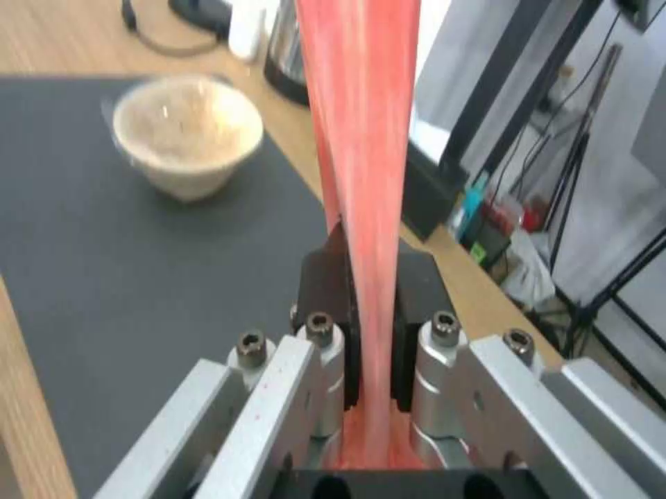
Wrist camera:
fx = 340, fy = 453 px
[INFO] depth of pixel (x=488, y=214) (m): 1.11
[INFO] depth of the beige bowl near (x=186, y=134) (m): 0.50
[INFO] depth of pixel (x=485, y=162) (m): 1.26
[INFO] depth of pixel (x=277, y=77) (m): 0.73
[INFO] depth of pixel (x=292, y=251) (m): 0.49
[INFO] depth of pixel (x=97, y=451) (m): 0.27
